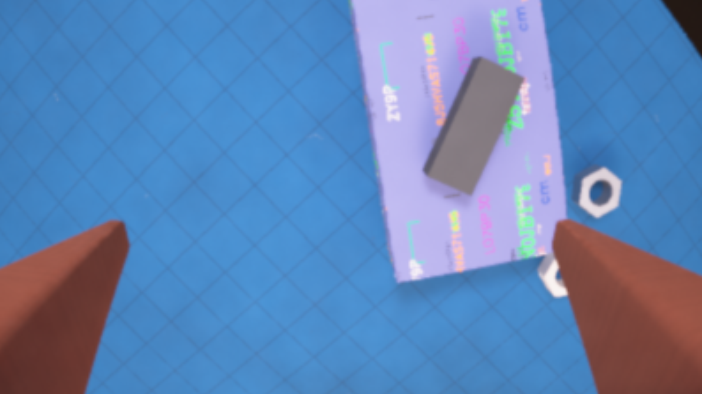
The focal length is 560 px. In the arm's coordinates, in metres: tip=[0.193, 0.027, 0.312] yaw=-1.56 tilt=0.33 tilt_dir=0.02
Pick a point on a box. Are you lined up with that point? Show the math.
Box: at (419, 87)
Spot straight below the gripper: (342, 120)
Error right in the picture ≈ 0.044 m
Error up in the picture ≈ 0.024 m
Picture right, in the arm's axes = (cos(yaw), sin(yaw)) = (cos(-1.56), sin(-1.56)) = (0.011, -1.000)
Picture up, in the arm's axes = (-sin(yaw), cos(yaw)) = (1.000, 0.011)
Move = error right × picture right + error up × picture up = 0.044 × (0.011, -1.000) + 0.024 × (1.000, 0.011) = (0.024, -0.044) m
Target = tip + move = (0.193, 0.027) + (0.024, -0.044) = (0.217, -0.017) m
Length of the move = √(0.024² + (-0.044)²) = 0.050 m
Lined up (within 0.02 m)? 0.050 ≥ 0.02, so no
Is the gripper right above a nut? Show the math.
Nut: at (605, 197)
Spot straight below the gripper: (342, 120)
Error right in the picture ≈ 0.195 m
Error up in the picture ≈ -0.057 m
Picture right, in the arm's axes = (cos(yaw), sin(yaw)) = (cos(-1.56), sin(-1.56)) = (0.011, -1.000)
Picture up, in the arm's axes = (-sin(yaw), cos(yaw)) = (1.000, 0.011)
Move = error right × picture right + error up × picture up = 0.195 × (0.011, -1.000) + (-0.057) × (1.000, 0.011) = (-0.055, -0.196) m
Target = tip + move = (0.193, 0.027) + (-0.055, -0.196) = (0.138, -0.169) m
Length of the move = √((-0.055)² + (-0.196)²) = 0.204 m
Lined up (within 0.02 m)? 0.204 ≥ 0.02, so no
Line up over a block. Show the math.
Block: at (473, 124)
Spot straight below the gripper: (342, 120)
Error right in the picture ≈ 0.070 m
Error up in the picture ≈ 0.004 m
Picture right, in the arm's axes = (cos(yaw), sin(yaw)) = (cos(-1.56), sin(-1.56)) = (0.011, -1.000)
Picture up, in the arm's axes = (-sin(yaw), cos(yaw)) = (1.000, 0.011)
Move = error right × picture right + error up × picture up = 0.070 × (0.011, -1.000) + 0.004 × (1.000, 0.011) = (0.005, -0.070) m
Target = tip + move = (0.193, 0.027) + (0.005, -0.070) = (0.198, -0.043) m
Length of the move = √(0.005² + (-0.070)²) = 0.070 m
Lined up before moving (within 0.02 m)? 0.070 ≥ 0.02, so no
